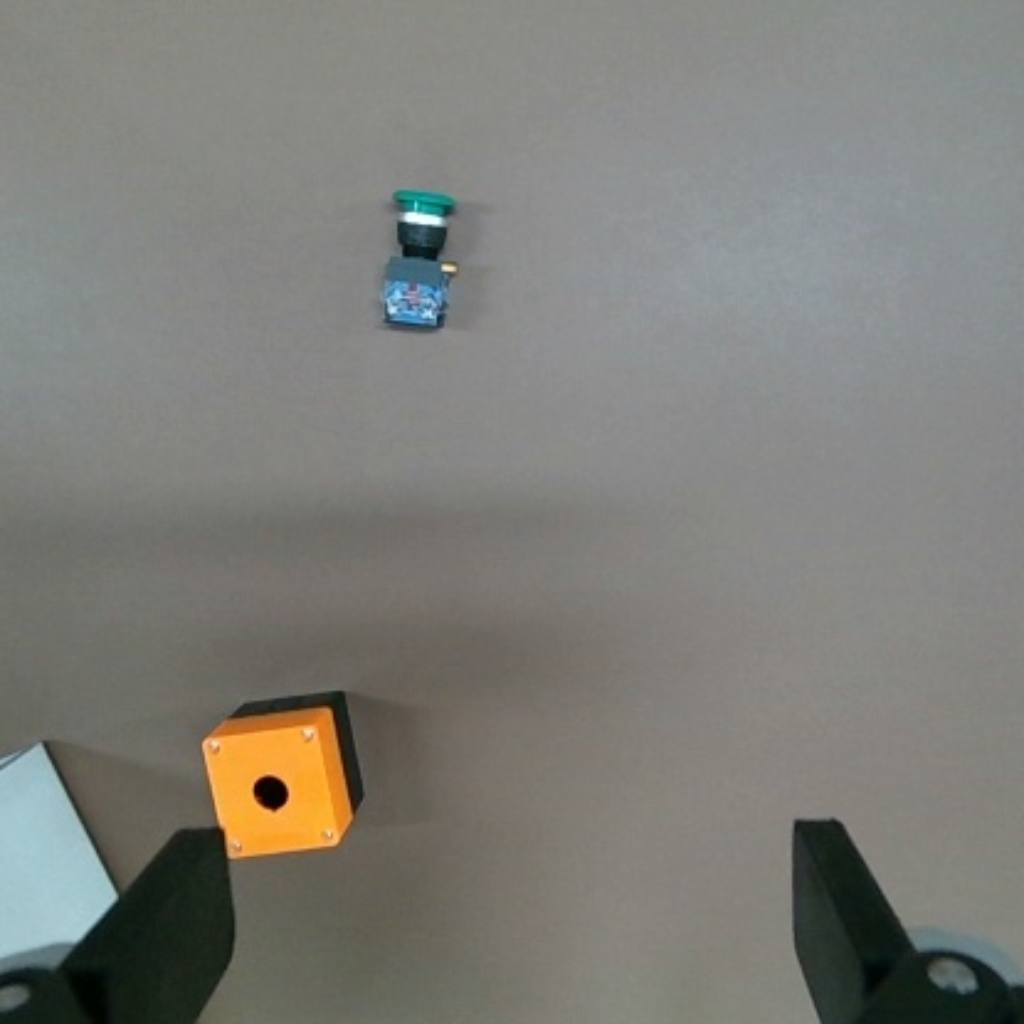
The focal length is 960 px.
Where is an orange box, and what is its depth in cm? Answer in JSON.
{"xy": [282, 758], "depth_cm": 57.9}
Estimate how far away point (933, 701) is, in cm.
62.4
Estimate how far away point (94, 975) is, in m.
0.11
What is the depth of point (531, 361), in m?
0.60
